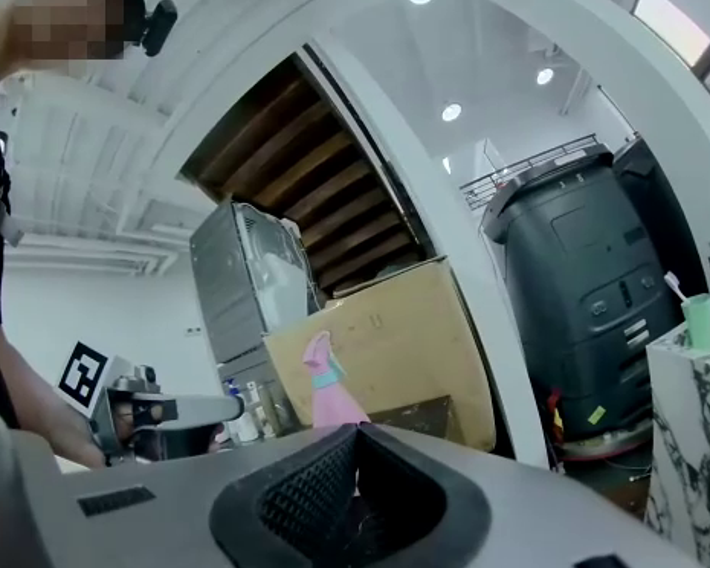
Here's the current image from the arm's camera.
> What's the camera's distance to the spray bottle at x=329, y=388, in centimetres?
25.6 centimetres.
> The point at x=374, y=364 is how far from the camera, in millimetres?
487 millimetres.
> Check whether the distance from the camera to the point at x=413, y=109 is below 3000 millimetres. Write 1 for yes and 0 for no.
0
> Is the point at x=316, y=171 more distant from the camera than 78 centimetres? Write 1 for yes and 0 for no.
1
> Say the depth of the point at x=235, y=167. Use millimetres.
1715 millimetres.
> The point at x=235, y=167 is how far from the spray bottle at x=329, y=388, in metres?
2.058 metres.
